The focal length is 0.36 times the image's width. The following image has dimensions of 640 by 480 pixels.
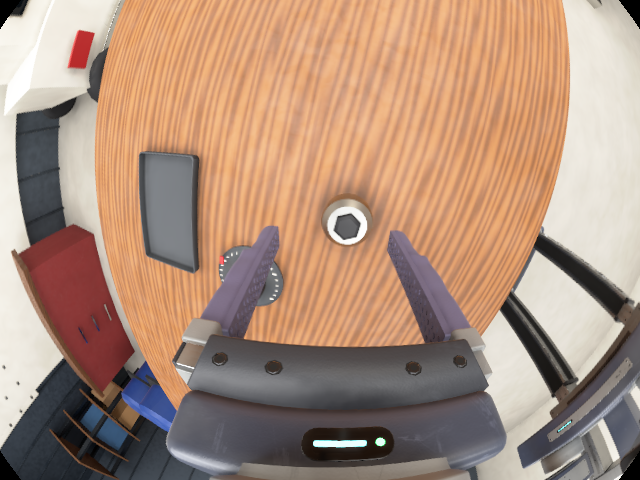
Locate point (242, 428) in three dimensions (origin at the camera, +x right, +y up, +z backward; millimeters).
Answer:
(-16, -40, -36)

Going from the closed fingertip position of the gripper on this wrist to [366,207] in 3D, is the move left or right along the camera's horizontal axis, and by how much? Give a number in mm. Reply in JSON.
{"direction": "right", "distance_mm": 49}

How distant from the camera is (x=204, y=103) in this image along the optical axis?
289mm

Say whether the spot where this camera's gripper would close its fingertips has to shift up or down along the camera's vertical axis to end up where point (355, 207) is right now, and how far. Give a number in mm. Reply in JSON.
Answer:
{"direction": "up", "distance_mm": 39}

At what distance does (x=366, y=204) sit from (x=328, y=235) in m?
0.064

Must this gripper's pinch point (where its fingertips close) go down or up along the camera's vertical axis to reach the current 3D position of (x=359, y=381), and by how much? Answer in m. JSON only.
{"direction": "down", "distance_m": 0.036}

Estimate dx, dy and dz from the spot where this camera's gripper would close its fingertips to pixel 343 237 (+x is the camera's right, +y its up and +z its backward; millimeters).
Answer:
(19, 2, -119)

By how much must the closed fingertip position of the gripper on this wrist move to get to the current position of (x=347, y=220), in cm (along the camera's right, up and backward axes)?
(2.3, 2.2, -11.0)

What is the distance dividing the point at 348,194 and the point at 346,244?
0.067 m

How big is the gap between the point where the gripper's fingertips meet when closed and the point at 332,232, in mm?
129

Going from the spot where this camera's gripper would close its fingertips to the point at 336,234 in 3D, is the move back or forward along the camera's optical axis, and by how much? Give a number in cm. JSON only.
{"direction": "forward", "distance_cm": 12.9}

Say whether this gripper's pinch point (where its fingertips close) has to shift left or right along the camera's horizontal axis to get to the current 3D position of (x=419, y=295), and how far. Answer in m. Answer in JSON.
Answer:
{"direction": "right", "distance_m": 0.038}

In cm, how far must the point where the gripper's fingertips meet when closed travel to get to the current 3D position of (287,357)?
11.8

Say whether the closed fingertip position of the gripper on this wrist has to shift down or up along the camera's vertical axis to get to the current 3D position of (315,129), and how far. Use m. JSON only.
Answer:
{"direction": "up", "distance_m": 0.151}

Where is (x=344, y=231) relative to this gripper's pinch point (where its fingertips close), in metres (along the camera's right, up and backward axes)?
(0.020, 0.009, -0.116)

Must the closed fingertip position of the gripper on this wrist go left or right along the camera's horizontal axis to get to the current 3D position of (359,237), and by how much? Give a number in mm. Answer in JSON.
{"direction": "right", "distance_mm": 40}

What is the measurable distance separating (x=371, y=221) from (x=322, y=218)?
64mm

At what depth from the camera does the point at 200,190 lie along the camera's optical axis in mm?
348

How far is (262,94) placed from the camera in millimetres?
279

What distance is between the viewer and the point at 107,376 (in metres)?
1.609
